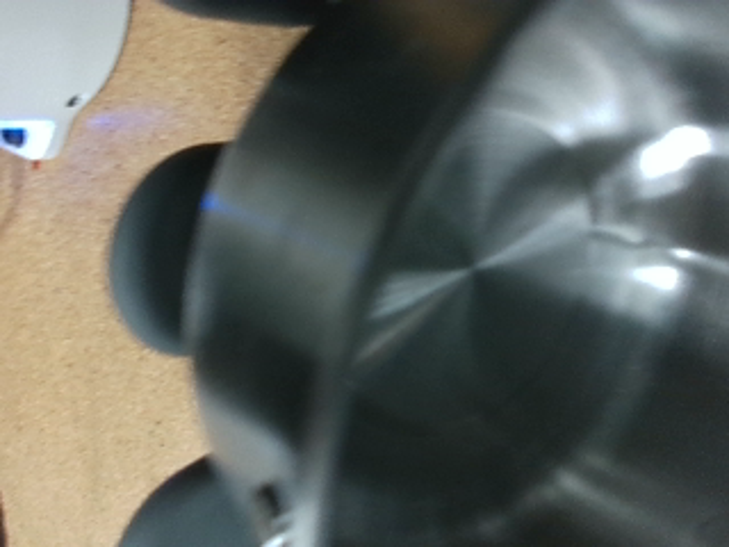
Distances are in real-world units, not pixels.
line length point (158, 85) to point (55, 137):
8 centimeters.
point (55, 137) distance from lens:
37 centimeters.
point (158, 85) vs point (35, 409) nearer camera:
Point (158, 85).
distance from camera to point (115, 352):
40 centimeters.
